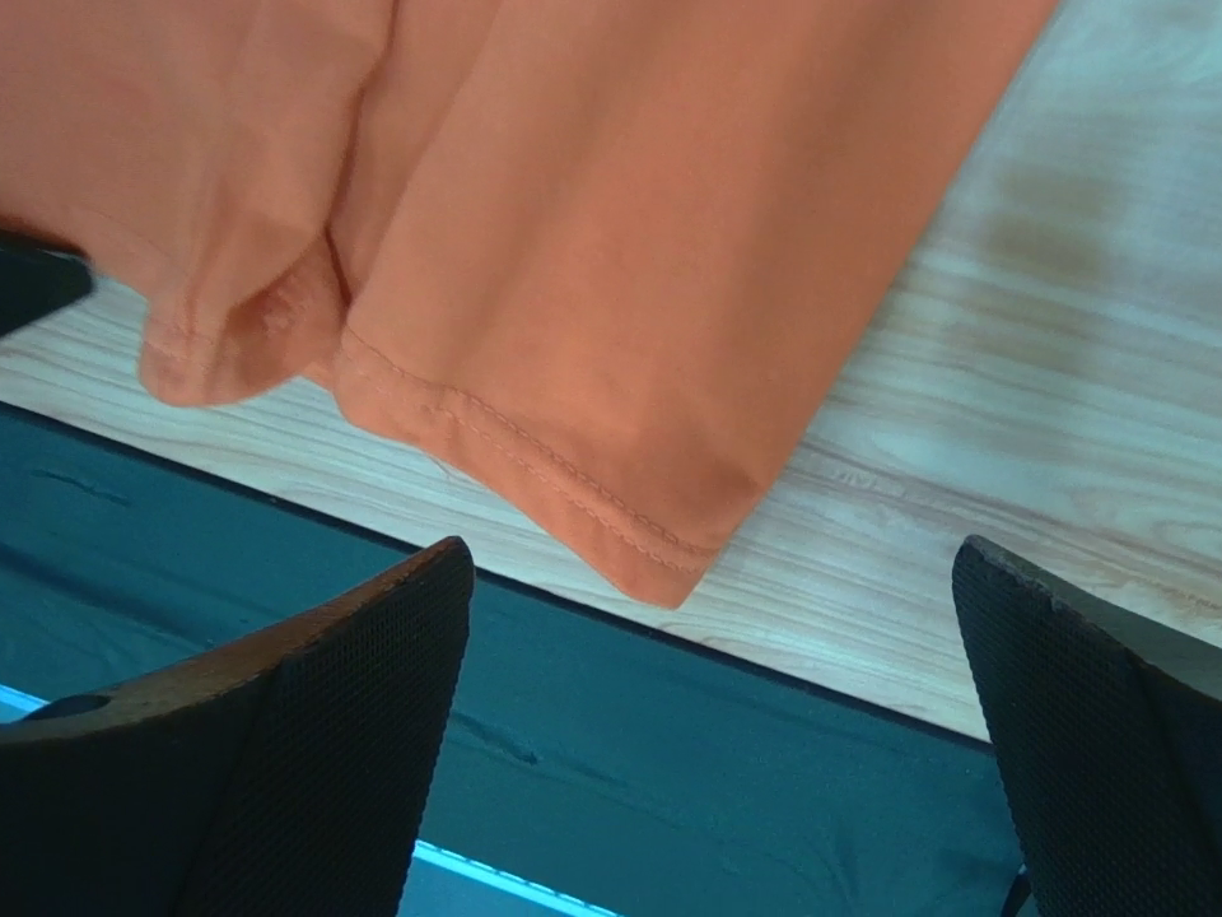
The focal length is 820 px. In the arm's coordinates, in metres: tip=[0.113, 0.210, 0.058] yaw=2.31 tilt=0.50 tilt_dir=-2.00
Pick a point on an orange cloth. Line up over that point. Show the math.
Orange cloth: at (542, 214)
Spot straight below the gripper: (764, 442)
Error right in the picture ≈ -0.049 m
Error up in the picture ≈ 0.052 m
Picture right, in the arm's axes = (cos(yaw), sin(yaw)) = (cos(2.31), sin(2.31)) = (-0.674, 0.739)
Picture up, in the arm's axes = (-sin(yaw), cos(yaw)) = (-0.739, -0.674)
Move = error right · picture right + error up · picture up = -0.049 · (-0.674, 0.739) + 0.052 · (-0.739, -0.674) = (-0.005, -0.071) m
Goal = tip + move = (0.113, 0.210) + (-0.005, -0.071) = (0.108, 0.139) m
Distance to move = √((-0.005)² + (-0.071)²) = 0.071 m
Already lined up (within 0.02 m)? 0.071 ≥ 0.02, so no
